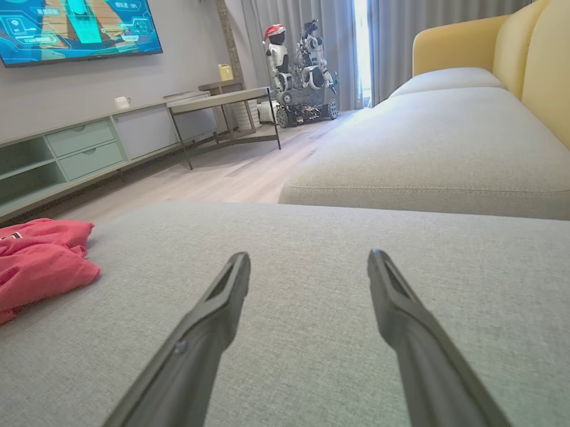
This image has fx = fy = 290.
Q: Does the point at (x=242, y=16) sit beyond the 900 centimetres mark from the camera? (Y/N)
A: N
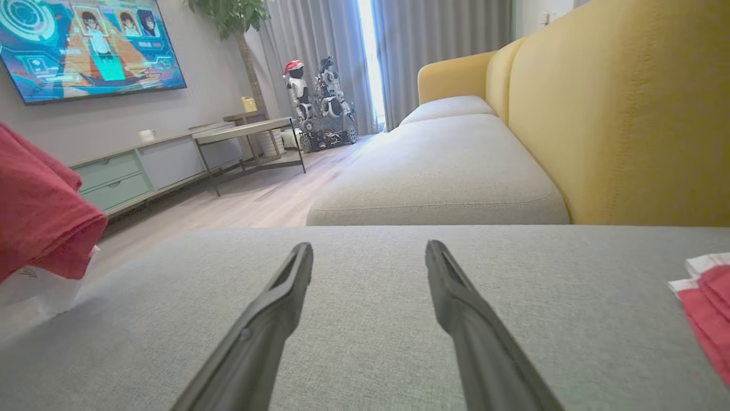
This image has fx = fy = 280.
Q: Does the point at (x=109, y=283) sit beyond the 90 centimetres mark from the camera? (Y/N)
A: N
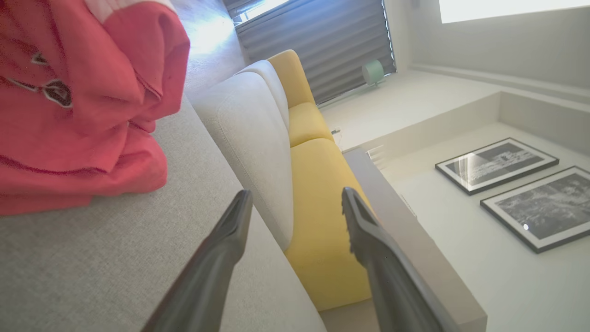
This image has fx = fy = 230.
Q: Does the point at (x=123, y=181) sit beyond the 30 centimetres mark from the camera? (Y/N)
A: N
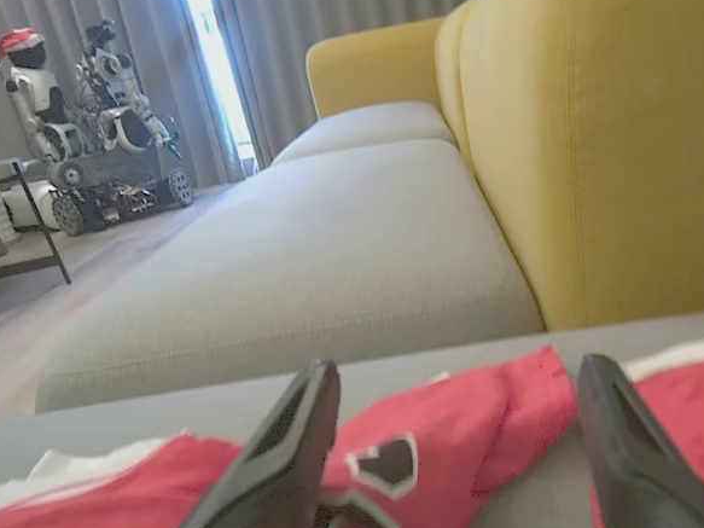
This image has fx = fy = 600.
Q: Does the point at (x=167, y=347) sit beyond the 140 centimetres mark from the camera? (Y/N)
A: N
